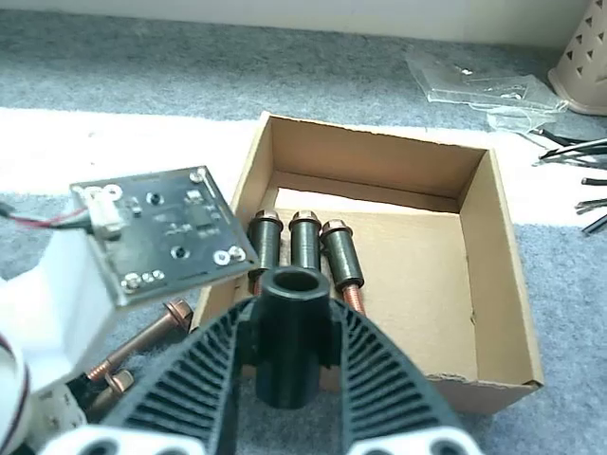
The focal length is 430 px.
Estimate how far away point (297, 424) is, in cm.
20.9
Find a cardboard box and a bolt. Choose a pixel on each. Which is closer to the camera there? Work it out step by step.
Cardboard box: at (422, 203), depth ≈ 30.7 cm
Bolt: at (336, 237), depth ≈ 25.8 cm
Depths: 25.8 < 30.7
Closer: bolt
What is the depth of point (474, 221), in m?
0.279
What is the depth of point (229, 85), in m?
0.370
